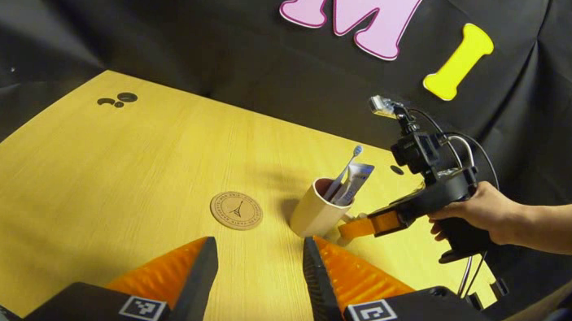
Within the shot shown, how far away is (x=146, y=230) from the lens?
1.023 feet

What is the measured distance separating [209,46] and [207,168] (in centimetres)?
36.0

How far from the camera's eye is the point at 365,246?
46.3 centimetres

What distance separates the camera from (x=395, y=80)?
0.695m

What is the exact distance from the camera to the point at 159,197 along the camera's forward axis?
1.214 feet

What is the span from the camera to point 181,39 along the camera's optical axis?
548mm

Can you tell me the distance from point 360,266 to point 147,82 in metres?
0.750

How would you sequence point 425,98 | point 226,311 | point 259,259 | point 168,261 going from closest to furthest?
point 168,261, point 226,311, point 259,259, point 425,98

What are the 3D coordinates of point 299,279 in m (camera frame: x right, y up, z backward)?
(0.022, -0.201, -0.352)

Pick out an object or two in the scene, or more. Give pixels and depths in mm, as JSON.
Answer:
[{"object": "coaster", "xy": [236, 210], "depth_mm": 419}, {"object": "cup", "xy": [317, 210], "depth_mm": 400}]

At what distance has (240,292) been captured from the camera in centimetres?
29.8

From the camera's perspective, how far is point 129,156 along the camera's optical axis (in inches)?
15.94

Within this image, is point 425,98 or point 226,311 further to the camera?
point 425,98

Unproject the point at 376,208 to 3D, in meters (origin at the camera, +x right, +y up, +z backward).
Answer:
(0.223, -0.139, -0.612)

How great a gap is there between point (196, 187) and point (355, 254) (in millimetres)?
311

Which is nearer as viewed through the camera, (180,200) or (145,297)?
(145,297)

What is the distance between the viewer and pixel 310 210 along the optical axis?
0.406 metres

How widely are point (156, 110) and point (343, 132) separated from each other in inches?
22.68
